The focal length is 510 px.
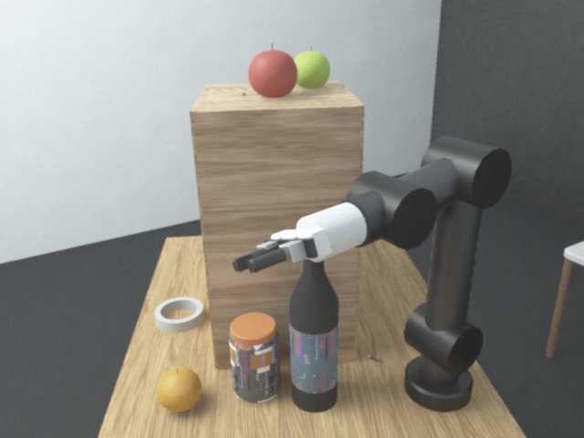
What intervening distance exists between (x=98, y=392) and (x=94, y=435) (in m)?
0.213

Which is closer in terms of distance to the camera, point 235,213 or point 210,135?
point 210,135

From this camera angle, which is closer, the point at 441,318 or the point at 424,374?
the point at 441,318

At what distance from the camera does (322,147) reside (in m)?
0.772

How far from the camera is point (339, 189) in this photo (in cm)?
79.9

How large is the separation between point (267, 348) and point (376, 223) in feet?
0.986

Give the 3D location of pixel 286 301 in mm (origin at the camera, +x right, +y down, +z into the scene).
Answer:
(-9, 141, 872)

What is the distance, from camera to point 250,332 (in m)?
0.803

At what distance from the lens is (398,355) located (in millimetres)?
946

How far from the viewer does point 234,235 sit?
819mm

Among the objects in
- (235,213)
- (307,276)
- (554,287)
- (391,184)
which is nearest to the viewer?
(391,184)

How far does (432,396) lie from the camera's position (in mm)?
802

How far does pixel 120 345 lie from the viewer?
7.026ft

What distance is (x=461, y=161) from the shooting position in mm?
675

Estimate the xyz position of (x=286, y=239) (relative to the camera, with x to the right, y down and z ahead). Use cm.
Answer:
(-0.6, 2.4, 58.5)

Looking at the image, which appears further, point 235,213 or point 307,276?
point 235,213

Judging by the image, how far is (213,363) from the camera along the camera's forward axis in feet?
3.073

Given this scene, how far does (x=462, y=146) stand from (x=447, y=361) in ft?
1.049

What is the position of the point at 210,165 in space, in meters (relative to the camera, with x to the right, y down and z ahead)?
(-0.124, -0.081, 0.772)

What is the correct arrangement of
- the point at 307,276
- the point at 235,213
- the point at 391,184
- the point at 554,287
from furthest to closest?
the point at 554,287 → the point at 235,213 → the point at 307,276 → the point at 391,184

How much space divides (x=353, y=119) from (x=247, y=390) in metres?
0.459

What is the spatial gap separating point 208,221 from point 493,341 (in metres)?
1.692

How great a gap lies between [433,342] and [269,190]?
1.129ft
